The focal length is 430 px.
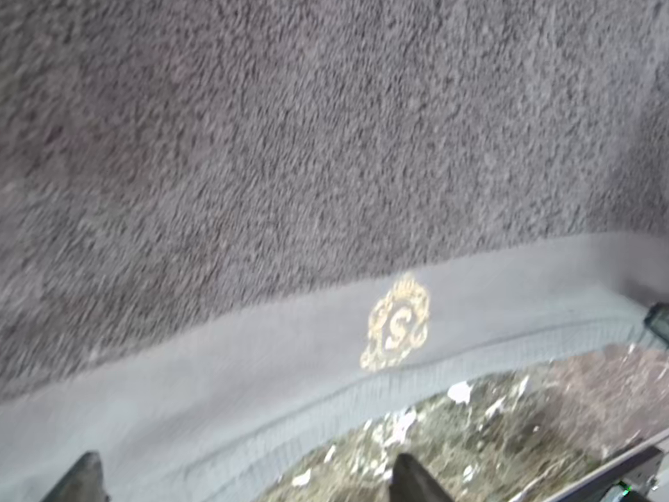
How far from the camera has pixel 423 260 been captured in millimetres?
202

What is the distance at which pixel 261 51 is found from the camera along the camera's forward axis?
0.414ft

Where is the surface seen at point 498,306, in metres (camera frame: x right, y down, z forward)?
(0.084, 0.027, 0.258)

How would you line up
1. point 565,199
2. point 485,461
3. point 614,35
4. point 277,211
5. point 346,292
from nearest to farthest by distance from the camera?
point 277,211 → point 346,292 → point 614,35 → point 565,199 → point 485,461

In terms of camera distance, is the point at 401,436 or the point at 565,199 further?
the point at 401,436

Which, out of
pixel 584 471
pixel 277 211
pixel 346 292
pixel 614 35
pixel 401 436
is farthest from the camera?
pixel 584 471

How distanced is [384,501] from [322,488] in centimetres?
6.3

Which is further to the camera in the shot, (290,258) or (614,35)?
(614,35)

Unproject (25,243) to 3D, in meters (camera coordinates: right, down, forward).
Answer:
(-0.093, -0.002, 0.114)

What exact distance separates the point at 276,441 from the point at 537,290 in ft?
0.551

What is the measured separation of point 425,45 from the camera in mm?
159

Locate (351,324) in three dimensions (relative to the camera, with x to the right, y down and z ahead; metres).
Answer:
(0.005, 0.029, 0.189)

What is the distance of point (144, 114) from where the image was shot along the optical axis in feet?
0.381

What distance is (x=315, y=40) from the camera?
13.4cm

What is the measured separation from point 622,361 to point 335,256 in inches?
14.85

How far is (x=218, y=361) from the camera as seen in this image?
157mm

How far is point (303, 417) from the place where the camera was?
199 mm

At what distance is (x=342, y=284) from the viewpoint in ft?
0.581

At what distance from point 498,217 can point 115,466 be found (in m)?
0.192

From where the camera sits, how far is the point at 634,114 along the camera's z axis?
0.831ft

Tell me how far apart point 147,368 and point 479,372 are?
201mm

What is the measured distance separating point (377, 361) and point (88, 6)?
17.7 centimetres
